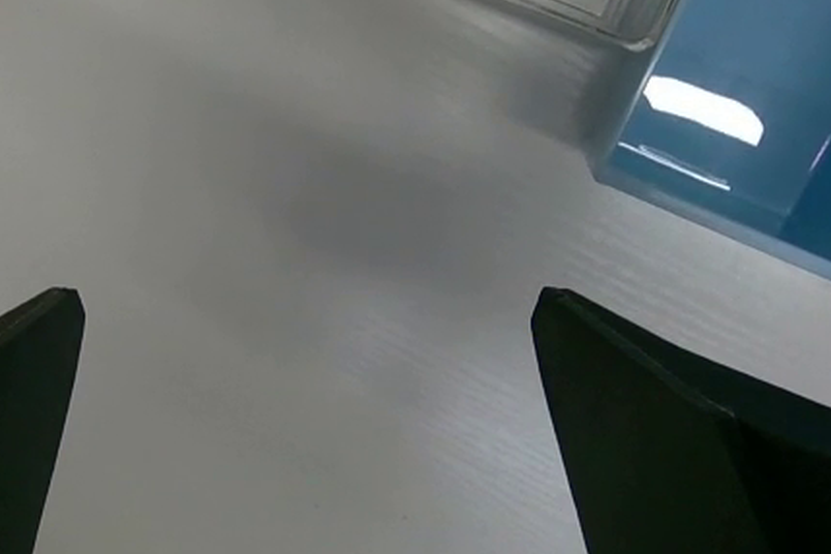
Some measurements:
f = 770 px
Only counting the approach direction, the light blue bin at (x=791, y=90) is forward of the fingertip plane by 100 millimeters.
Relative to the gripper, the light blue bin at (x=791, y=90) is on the right.
